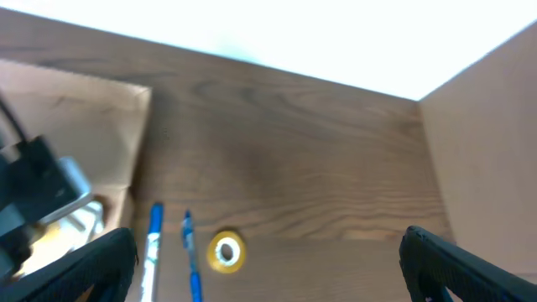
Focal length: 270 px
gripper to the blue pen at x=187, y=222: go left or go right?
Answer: left
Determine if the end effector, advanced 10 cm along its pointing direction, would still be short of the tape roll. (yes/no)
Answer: yes
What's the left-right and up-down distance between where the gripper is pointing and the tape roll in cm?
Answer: 6.1 cm to the left, then 24.1 cm down
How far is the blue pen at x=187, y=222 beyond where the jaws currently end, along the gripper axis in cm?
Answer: approximately 25.1 cm
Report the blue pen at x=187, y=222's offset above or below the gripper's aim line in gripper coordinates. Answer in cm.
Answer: 19.6 cm down
